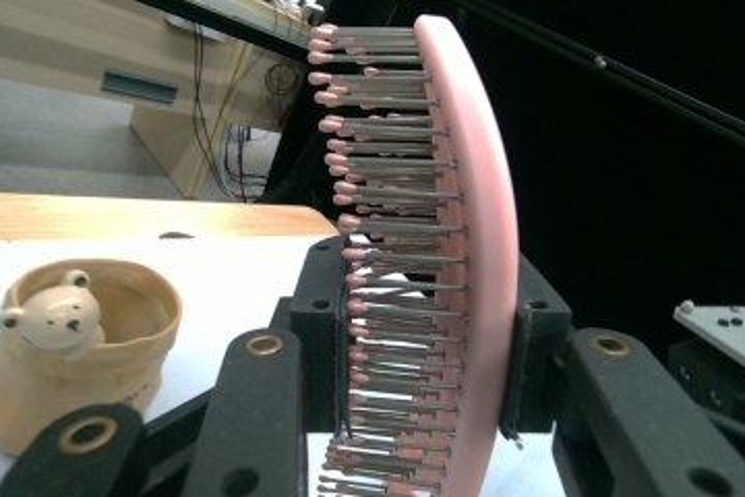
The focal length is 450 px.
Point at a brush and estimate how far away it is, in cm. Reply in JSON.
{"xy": [427, 444], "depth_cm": 9.1}
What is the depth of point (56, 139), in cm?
160.6
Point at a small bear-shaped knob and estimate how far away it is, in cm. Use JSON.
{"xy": [54, 322], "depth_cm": 17.8}
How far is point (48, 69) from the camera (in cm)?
118.3
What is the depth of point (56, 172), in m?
1.452
